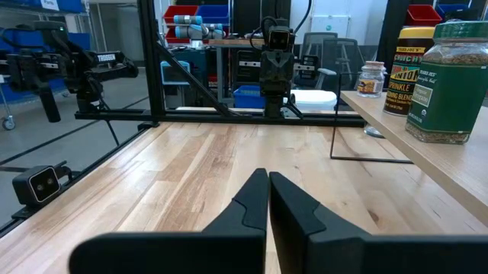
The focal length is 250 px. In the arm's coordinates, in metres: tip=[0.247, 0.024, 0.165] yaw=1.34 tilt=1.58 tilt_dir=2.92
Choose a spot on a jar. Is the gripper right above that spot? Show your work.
Jar: pixel (451, 86)
Where the gripper would land: below the image
Offset right in the image ~ 0.171 m
Offset up in the image ~ 0.124 m
Image right, in the arm's axes = (cos(yaw), sin(yaw)) = (cos(1.34), sin(1.34)) = (0.229, 0.973)
Image up, in the arm's axes = (-sin(yaw), cos(yaw)) = (-0.973, 0.229)
Move = offset right * image right + offset up * image up = 0.171 * (0.229, 0.973) + 0.124 * (-0.973, 0.229) = (-0.081, 0.195) m
Target = tip + move = (0.247, 0.024) + (-0.081, 0.195) = (0.166, 0.219) m
Distance to move = sqrt((-0.081)**2 + 0.195**2) = 0.211 m
Lined up (within 0.02 m)? 0.211 >= 0.02, so no
